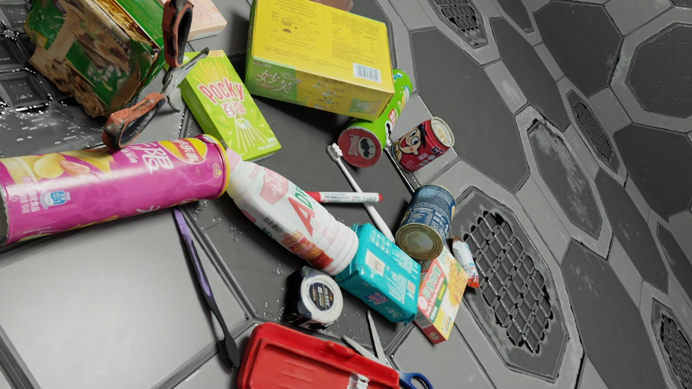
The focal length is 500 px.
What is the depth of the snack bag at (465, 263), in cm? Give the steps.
Opposite edges: (454, 235), (477, 288)
Actual size across the view ~ 10.0 cm
Apparent size = sqrt((477 - 454)**2 + (288 - 235)**2) = 58 px
Distance = focal length * actual size / apparent size = 500 * 10.0 / 58 = 86.2 cm
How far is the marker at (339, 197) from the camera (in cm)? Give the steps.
Opposite edges: (311, 197), (382, 198)
Actual size across the view ~ 10.2 cm
Apparent size = sqrt((382 - 311)**2 + (198 - 197)**2) = 71 px
Distance = focal length * actual size / apparent size = 500 * 10.2 / 71 = 71.8 cm
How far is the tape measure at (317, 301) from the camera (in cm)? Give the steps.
Opposite edges: (311, 267), (311, 330)
Actual size across the view ~ 7.4 cm
Apparent size = 330 - 267 = 63 px
Distance = focal length * actual size / apparent size = 500 * 7.4 / 63 = 58.7 cm
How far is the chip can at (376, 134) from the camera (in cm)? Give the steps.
Opposite edges: (411, 82), (346, 161)
Actual size across the view ~ 17.4 cm
Apparent size = sqrt((411 - 346)**2 + (161 - 82)**2) = 102 px
Distance = focal length * actual size / apparent size = 500 * 17.4 / 102 = 85.3 cm
